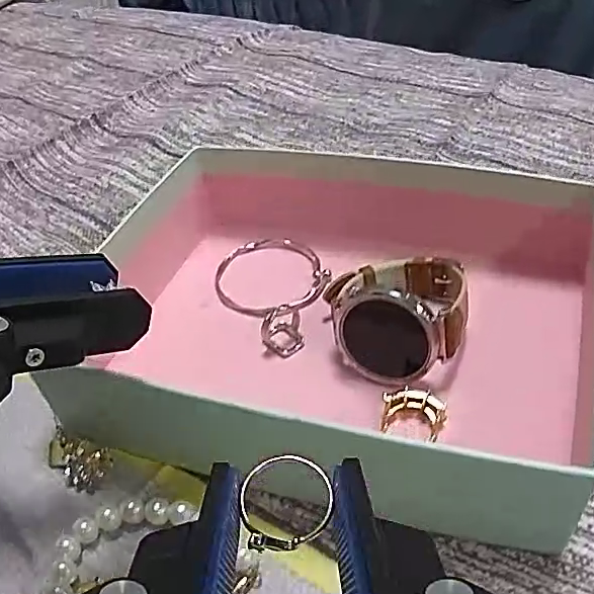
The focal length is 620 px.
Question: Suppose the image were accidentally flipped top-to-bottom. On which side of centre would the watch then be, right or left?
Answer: Right.

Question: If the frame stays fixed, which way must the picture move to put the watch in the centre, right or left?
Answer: Left.

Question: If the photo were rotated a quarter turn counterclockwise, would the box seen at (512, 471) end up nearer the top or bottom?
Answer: Top.

